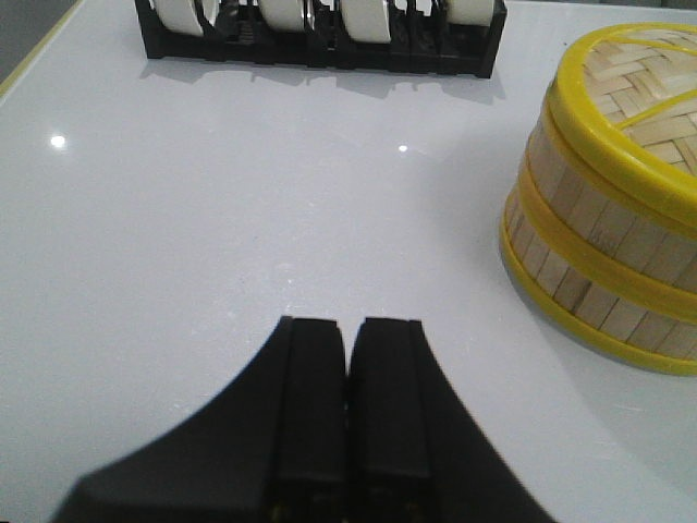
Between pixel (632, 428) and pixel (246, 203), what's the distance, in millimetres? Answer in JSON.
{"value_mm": 331}
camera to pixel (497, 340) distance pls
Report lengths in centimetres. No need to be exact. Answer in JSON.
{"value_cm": 38}
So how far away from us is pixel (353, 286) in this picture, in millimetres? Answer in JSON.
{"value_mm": 406}
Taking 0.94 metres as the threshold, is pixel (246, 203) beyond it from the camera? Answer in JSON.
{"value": false}
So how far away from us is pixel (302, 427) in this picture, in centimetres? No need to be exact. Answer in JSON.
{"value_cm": 8}
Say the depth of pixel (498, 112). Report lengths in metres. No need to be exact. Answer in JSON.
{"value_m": 0.59}
